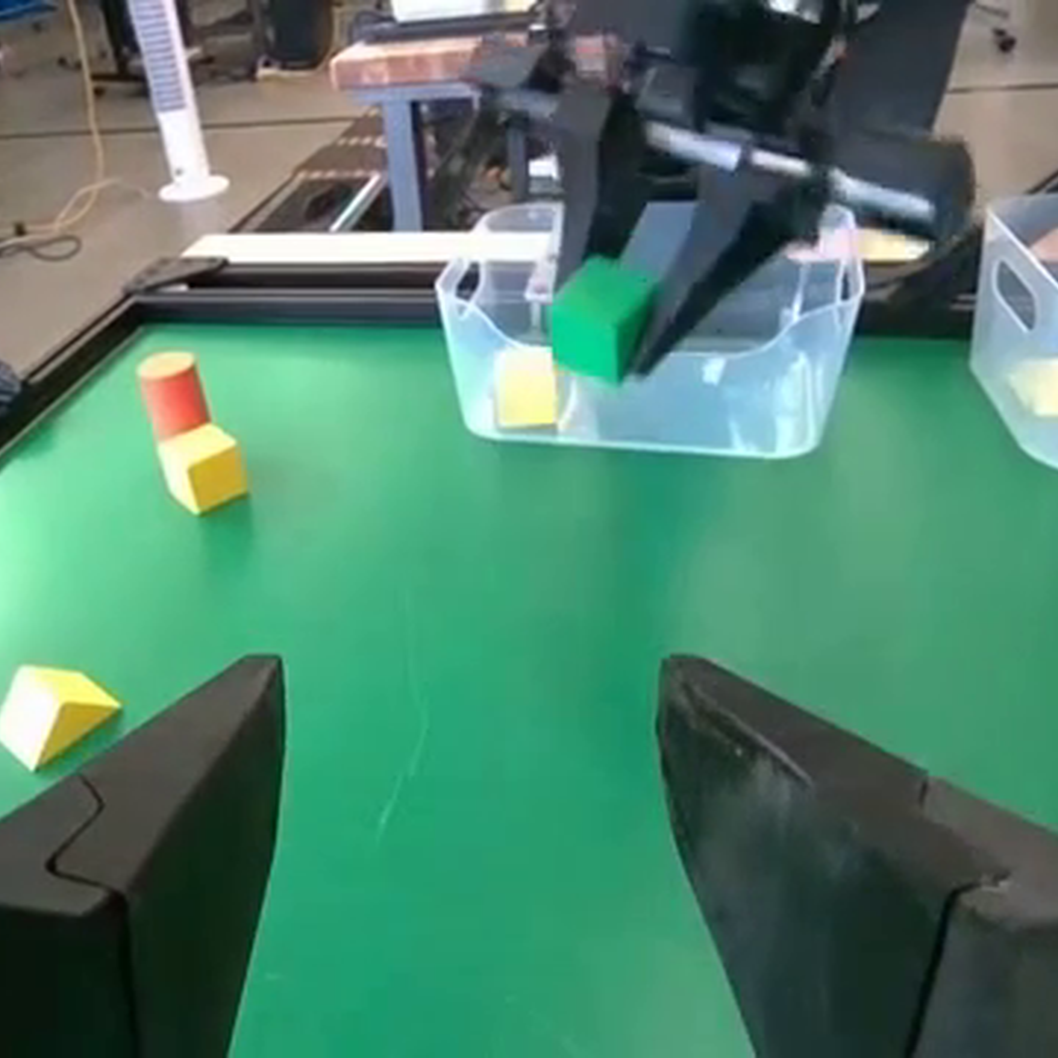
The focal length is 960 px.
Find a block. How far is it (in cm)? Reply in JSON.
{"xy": [603, 315], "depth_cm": 32.7}
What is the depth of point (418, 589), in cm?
40.7
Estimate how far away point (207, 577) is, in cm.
43.3
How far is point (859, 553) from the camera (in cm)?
39.2
